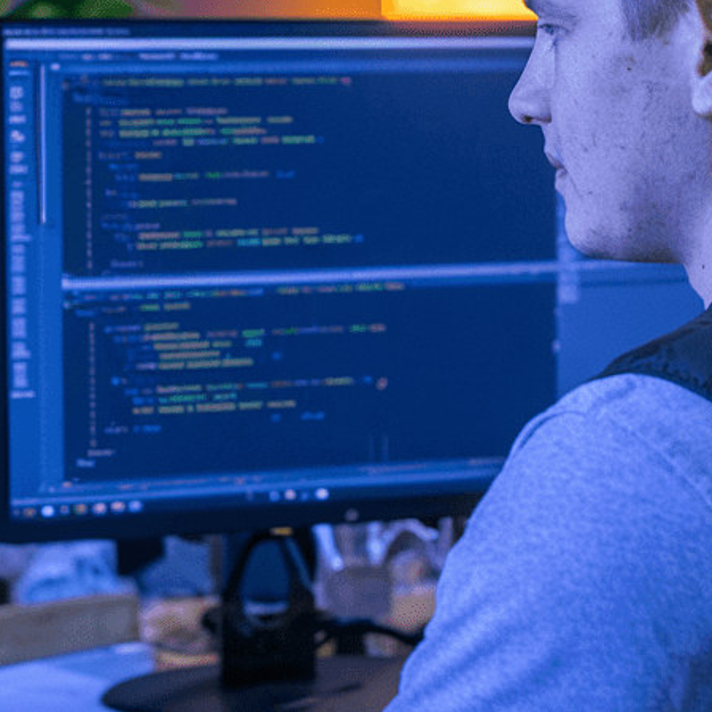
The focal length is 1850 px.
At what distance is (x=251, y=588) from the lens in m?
1.50

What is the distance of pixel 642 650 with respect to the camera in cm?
70

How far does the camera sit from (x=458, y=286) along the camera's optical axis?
144 cm

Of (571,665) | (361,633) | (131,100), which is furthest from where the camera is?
(361,633)

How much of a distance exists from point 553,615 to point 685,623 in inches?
2.0

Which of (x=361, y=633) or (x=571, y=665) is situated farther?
(x=361, y=633)

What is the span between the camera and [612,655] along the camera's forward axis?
70 cm

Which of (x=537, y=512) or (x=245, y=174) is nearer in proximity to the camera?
(x=537, y=512)

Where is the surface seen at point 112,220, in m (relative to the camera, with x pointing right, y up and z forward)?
(-0.18, 0.10, 1.33)

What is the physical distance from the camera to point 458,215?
1434 millimetres

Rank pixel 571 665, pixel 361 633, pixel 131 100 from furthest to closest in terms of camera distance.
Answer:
pixel 361 633, pixel 131 100, pixel 571 665

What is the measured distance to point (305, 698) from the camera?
142 centimetres

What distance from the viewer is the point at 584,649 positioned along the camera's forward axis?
0.70 metres

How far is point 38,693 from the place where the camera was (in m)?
1.45

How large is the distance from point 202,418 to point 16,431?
5.4 inches

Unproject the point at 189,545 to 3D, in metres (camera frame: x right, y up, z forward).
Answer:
(-0.16, -0.18, 1.77)

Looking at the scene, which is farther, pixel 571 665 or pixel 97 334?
pixel 97 334

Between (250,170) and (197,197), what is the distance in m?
0.05

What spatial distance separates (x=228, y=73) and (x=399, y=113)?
5.6 inches

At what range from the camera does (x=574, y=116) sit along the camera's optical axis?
92cm

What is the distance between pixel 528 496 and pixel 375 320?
0.68m

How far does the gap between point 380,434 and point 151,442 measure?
7.1 inches

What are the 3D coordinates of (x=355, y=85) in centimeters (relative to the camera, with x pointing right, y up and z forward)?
(0, 21, 139)
